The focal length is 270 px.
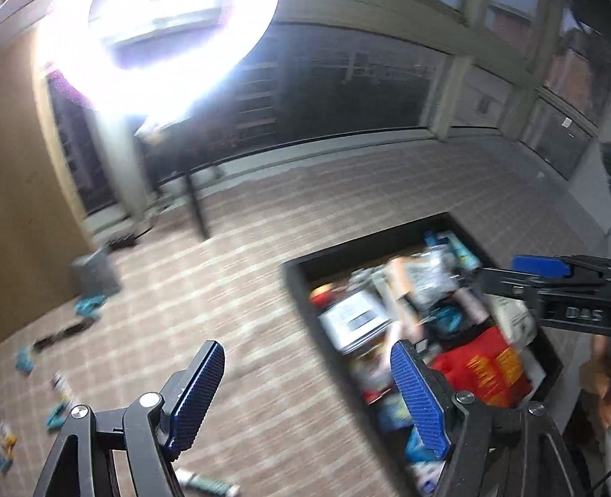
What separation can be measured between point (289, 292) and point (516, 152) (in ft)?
4.211

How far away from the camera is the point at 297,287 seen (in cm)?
32.2

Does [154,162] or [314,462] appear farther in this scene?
[154,162]

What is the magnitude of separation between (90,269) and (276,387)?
1.013 ft

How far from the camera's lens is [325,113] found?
56.3 cm

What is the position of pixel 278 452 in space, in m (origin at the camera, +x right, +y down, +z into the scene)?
(-0.030, 0.216, 0.226)

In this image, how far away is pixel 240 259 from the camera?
15.37 inches

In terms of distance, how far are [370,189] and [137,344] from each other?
1.614 feet

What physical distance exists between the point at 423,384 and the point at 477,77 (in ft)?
3.686

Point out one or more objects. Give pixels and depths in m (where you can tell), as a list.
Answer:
- checked cloth [269,280]: 0.369 m
- wooden wall [6,193]

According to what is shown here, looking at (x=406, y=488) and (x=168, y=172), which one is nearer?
(x=406, y=488)

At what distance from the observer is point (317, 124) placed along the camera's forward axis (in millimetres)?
577

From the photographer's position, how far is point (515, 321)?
0.845 feet

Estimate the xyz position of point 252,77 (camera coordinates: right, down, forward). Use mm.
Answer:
(-99, -323, 427)

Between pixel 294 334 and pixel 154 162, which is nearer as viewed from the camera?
pixel 294 334

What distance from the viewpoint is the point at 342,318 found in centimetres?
30.5

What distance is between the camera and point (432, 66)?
59.0 centimetres

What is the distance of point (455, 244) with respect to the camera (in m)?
0.397
